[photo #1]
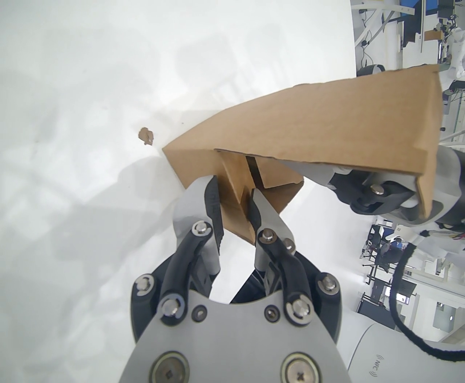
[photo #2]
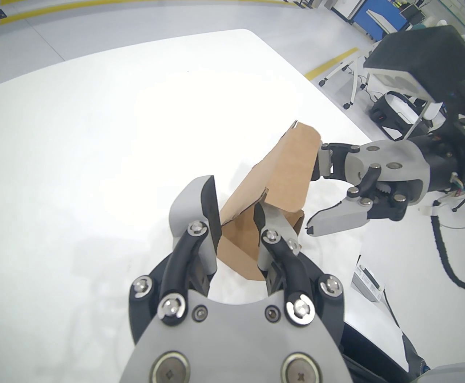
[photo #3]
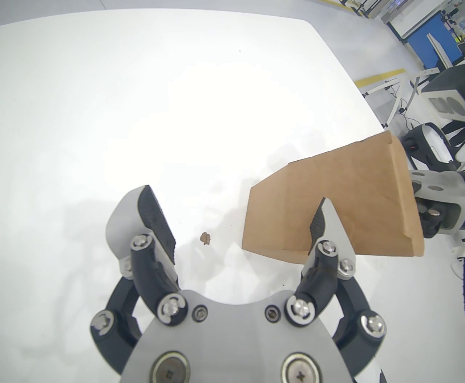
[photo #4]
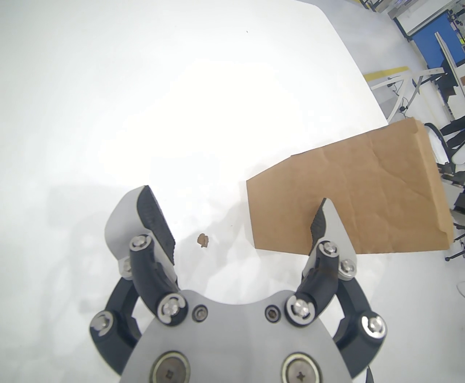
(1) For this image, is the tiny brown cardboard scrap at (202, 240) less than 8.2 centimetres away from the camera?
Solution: No
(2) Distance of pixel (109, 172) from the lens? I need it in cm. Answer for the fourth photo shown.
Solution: About 14.8 centimetres
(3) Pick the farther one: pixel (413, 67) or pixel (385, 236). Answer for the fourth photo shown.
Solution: Pixel (413, 67)
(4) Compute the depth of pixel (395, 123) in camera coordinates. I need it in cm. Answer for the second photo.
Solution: About 181.6 centimetres
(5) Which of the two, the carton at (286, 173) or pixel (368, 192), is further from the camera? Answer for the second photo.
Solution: Pixel (368, 192)
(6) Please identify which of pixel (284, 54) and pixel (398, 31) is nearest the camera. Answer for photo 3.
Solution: Pixel (284, 54)
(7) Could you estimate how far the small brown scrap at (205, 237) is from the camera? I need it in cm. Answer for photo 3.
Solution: About 19.3 centimetres
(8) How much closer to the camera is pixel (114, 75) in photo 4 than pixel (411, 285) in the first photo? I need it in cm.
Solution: 354.5 centimetres
